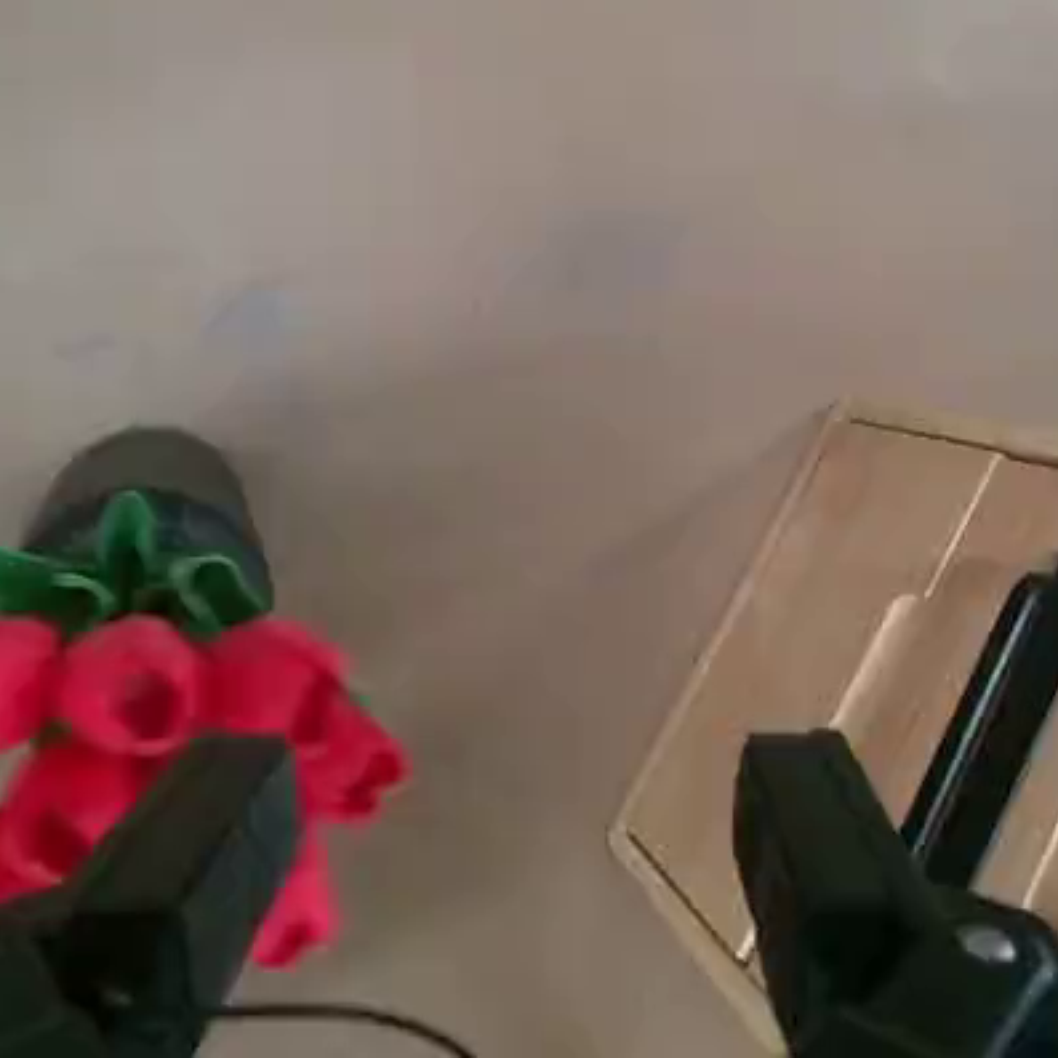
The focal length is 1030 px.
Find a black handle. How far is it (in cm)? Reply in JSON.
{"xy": [1048, 611], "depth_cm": 46.8}
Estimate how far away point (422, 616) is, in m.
0.618
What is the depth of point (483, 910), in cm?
65.6
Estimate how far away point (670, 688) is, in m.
0.688
